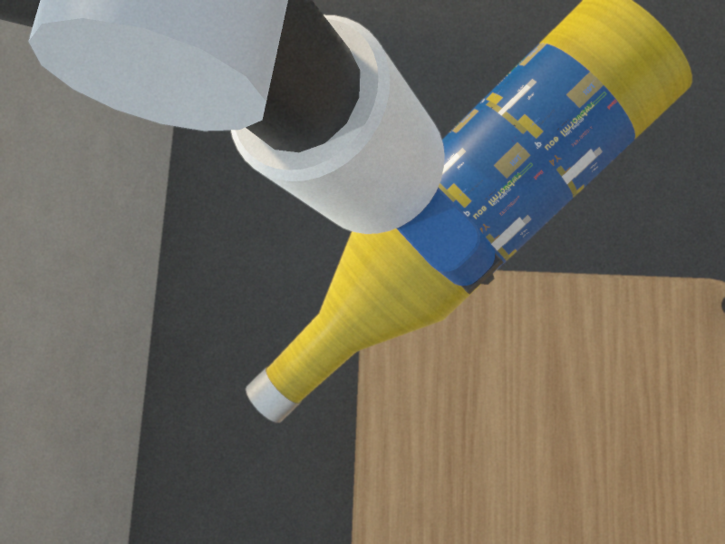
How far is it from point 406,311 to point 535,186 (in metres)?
0.096

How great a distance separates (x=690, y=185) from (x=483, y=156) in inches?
40.73

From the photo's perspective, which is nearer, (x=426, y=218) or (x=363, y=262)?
(x=426, y=218)

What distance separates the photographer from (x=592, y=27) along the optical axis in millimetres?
364

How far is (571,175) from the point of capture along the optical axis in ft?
1.224

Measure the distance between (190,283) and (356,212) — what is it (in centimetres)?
99.8

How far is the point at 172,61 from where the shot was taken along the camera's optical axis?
0.158 metres

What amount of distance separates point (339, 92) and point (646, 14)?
213 millimetres

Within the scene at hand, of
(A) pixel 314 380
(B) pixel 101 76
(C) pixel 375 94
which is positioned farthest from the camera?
(A) pixel 314 380

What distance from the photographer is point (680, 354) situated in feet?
2.438

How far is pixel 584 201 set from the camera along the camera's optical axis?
1252 mm

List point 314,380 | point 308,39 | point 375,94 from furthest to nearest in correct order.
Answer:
1. point 314,380
2. point 375,94
3. point 308,39

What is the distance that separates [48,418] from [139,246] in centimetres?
36.3

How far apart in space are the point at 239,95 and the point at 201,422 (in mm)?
1079

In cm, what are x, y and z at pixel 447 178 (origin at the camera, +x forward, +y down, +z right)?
(37.5, -5.0, 4.5)

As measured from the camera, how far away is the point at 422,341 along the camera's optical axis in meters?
0.746

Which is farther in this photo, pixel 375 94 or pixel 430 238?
pixel 430 238

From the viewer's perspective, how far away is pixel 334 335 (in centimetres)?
40.5

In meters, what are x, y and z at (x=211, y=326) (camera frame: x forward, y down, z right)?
(1.211, 0.095, -0.260)

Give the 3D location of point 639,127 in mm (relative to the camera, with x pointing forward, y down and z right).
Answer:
(377, -78, 149)

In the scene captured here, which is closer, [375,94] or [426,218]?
[375,94]

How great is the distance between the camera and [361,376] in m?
0.742

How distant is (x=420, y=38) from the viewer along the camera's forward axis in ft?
4.302
